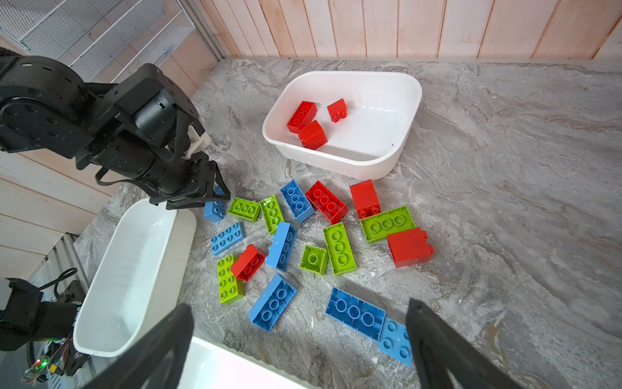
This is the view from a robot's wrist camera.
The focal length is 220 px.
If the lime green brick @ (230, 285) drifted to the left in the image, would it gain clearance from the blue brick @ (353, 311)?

yes

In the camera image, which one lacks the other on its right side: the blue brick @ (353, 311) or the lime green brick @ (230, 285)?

the blue brick

